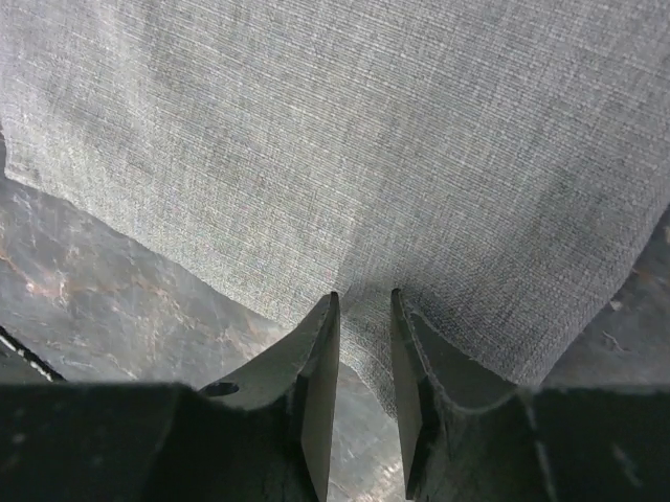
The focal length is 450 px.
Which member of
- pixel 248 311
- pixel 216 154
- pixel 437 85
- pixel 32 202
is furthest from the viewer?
pixel 32 202

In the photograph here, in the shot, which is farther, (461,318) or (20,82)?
(20,82)

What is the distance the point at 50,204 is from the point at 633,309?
241 mm

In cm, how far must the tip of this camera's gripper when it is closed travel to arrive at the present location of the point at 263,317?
5.1

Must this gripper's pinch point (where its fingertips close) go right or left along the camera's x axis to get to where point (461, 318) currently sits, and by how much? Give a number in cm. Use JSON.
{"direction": "right", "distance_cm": 3.0}

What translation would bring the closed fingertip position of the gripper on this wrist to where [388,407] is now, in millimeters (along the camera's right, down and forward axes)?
(10, 41, 17)

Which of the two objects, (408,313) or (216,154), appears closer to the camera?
(408,313)

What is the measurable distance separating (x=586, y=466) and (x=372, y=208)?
0.119 m

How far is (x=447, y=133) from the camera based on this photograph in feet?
0.418

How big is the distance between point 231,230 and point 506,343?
10.4cm

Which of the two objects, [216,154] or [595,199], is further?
[216,154]

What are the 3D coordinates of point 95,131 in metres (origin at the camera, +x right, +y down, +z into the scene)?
(-0.094, -0.048, 0.186)

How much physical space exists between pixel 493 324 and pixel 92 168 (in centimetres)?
16.8

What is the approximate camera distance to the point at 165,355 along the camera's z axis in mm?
216

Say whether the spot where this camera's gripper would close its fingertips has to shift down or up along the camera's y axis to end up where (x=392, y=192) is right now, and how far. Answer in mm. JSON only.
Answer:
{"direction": "up", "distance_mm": 35}

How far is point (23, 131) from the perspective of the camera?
20.7 centimetres

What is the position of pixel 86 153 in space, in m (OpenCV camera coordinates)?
(-0.101, -0.040, 0.191)

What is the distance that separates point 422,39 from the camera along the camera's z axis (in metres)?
0.123

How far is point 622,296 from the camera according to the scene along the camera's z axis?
120 millimetres

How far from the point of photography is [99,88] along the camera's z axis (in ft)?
0.594

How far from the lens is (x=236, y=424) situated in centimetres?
4.5

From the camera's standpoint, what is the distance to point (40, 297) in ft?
0.809

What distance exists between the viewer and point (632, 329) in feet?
0.399

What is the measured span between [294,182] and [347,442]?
4.17 inches

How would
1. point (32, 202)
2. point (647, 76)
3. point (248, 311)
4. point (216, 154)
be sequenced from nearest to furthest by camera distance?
point (647, 76) < point (216, 154) < point (248, 311) < point (32, 202)

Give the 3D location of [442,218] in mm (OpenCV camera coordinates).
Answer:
(33, -10, 135)
